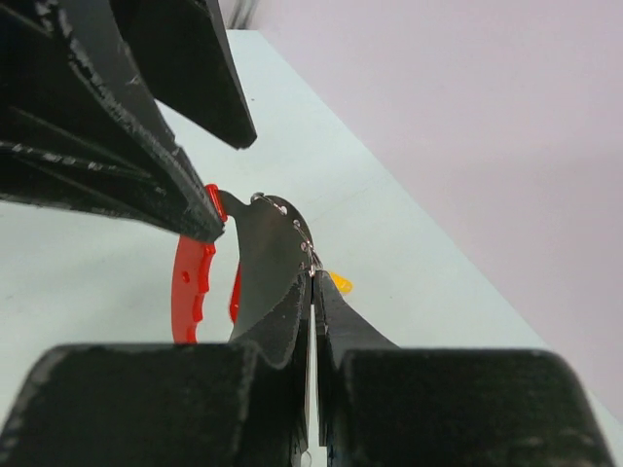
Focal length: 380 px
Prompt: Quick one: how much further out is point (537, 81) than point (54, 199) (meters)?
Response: 0.411 m

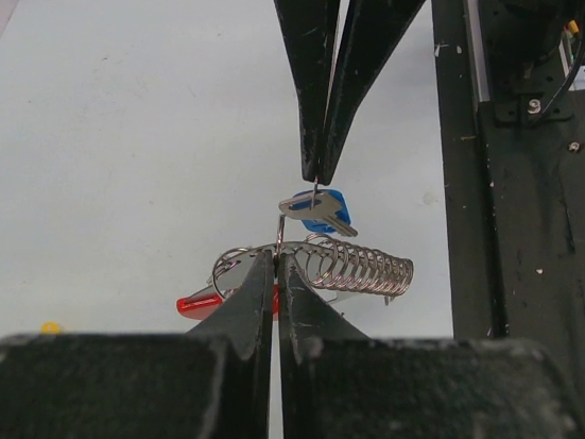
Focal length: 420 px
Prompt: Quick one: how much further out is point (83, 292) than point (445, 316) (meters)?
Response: 0.084 m

